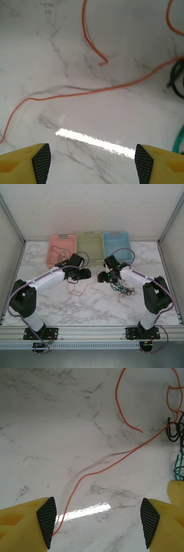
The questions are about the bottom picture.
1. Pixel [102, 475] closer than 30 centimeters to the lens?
Yes.
